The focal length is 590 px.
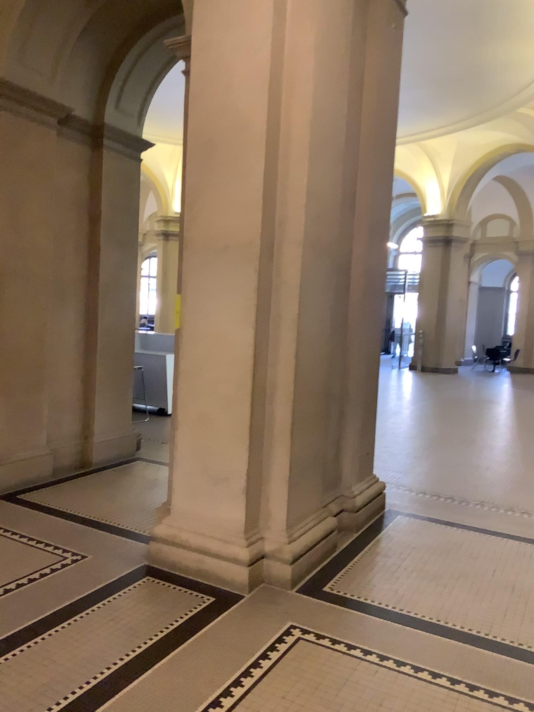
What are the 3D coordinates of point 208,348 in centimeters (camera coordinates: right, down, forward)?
(-34, 0, 348)

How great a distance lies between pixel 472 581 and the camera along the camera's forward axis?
11.7ft

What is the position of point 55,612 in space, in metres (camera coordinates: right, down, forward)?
(-1.05, 1.31, 2.94)

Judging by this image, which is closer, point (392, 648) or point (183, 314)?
point (392, 648)

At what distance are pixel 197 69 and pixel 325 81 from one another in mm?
755

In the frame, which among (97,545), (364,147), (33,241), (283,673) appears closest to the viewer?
(283,673)

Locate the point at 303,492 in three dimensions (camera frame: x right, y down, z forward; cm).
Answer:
(24, 91, 374)

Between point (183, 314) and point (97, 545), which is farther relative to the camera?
point (97, 545)

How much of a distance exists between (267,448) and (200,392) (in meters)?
0.52

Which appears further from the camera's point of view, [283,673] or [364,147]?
[364,147]

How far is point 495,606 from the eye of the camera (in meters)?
3.29

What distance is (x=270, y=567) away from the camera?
11.1ft

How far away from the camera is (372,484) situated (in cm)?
469

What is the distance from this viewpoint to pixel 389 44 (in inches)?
168

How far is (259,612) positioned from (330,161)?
8.48ft

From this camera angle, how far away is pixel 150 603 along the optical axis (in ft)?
10.2

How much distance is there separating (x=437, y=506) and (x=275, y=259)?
2692mm

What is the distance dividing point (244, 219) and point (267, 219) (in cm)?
15

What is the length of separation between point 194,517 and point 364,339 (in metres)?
1.82

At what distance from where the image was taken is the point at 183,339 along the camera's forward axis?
3.57m

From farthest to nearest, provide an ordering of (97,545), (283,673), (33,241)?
(33,241) → (97,545) → (283,673)

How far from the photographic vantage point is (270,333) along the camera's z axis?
345 cm

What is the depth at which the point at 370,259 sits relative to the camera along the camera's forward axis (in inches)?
173
